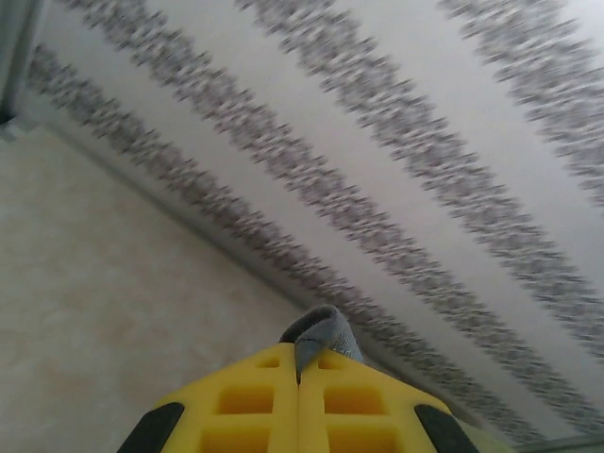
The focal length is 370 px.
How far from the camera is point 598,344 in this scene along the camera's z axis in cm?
59.8

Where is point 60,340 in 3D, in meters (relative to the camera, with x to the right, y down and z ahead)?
(-0.249, 0.117, 0.389)

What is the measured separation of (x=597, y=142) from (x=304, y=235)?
0.370m

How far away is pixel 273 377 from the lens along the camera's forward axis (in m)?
0.074

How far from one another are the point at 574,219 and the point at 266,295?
0.446 metres

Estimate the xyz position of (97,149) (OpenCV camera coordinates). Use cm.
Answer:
(-28.0, -11.3, 52.1)

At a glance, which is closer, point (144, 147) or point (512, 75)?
point (512, 75)

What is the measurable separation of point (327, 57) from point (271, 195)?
0.200 m

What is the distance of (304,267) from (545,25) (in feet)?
1.389

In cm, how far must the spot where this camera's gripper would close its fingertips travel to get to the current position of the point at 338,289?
53.8

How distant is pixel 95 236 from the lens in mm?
473

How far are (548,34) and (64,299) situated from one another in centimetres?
56.5

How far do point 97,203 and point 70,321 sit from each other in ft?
0.546

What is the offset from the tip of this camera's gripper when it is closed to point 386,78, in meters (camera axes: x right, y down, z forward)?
(0.096, -0.196, 0.302)

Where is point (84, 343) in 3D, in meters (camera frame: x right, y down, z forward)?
(-0.232, 0.124, 0.403)

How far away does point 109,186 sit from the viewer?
0.524m

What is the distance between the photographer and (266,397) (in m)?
0.072

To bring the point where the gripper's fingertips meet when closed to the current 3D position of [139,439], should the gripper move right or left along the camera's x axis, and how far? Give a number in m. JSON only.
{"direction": "left", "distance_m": 0.024}

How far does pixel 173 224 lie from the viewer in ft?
1.850

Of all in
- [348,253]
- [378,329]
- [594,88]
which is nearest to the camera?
[594,88]

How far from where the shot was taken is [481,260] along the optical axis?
0.532 m

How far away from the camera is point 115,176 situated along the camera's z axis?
0.538m

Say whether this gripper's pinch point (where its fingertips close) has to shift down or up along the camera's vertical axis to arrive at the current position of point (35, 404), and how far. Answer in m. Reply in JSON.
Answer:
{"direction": "down", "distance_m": 0.132}

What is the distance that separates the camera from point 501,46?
1.174 feet

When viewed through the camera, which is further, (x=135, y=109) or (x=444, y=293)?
(x=444, y=293)

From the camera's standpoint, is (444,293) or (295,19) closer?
(295,19)

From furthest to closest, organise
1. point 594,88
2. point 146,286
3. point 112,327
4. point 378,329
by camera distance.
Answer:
point 378,329 → point 146,286 → point 112,327 → point 594,88
